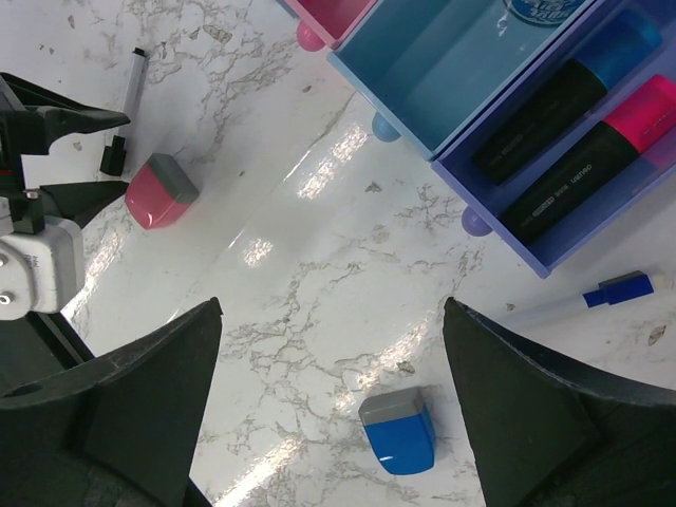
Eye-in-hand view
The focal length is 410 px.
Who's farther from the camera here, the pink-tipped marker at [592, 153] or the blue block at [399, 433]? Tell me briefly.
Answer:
My answer is the blue block.
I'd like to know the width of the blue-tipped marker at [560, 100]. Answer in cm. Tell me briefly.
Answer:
About 2.7 cm across.
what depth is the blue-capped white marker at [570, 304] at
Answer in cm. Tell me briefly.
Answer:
Estimated at 25.2 cm.
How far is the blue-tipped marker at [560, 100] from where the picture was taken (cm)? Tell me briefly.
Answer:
Somewhere near 22.3 cm.
